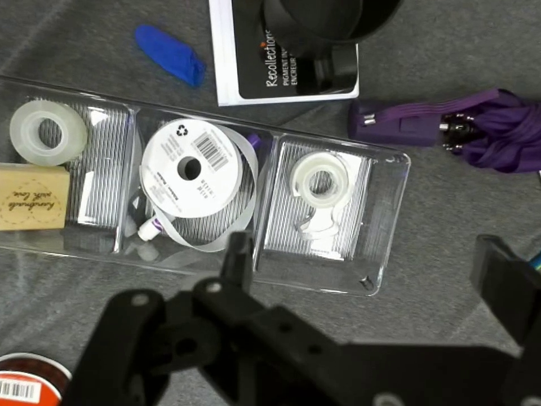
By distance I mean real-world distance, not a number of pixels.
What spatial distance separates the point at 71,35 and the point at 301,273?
0.951 feet

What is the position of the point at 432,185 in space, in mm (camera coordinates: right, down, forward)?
(160, -17, 402)

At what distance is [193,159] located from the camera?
35.0 cm

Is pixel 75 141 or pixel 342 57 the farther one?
pixel 75 141

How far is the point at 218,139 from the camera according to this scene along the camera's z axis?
340mm

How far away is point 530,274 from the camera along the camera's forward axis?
124 millimetres

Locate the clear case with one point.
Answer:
[381,225]

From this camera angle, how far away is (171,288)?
15.91 inches

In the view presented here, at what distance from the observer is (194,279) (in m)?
0.401

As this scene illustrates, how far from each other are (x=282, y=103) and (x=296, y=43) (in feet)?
0.246

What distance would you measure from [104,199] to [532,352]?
35.7cm

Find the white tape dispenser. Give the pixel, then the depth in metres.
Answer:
(322, 202), 0.371 metres

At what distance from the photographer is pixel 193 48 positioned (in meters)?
0.355

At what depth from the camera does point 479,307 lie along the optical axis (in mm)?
435

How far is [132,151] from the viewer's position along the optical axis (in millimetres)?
364

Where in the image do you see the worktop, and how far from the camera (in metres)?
[435, 213], 0.408 metres

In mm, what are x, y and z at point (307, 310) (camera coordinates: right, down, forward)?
(38, 109, 418)

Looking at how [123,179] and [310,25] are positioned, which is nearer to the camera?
[310,25]

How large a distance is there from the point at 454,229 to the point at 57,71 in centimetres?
39.4

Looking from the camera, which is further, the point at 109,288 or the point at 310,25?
the point at 109,288
